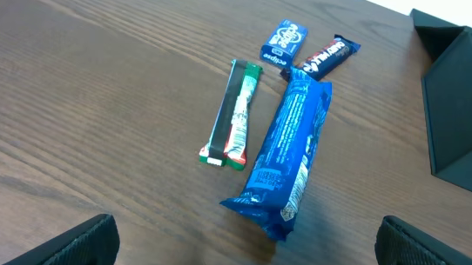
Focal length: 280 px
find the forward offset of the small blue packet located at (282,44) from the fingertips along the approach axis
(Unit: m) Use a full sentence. The approach-axis offset between the TCP and the small blue packet located at (282,44) is 0.279 m.
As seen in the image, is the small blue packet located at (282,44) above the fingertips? Yes.
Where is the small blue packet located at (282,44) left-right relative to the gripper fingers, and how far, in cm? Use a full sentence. The arm's lateral step to align the jaws with the small blue packet located at (282,44) is 4.5 cm to the right.
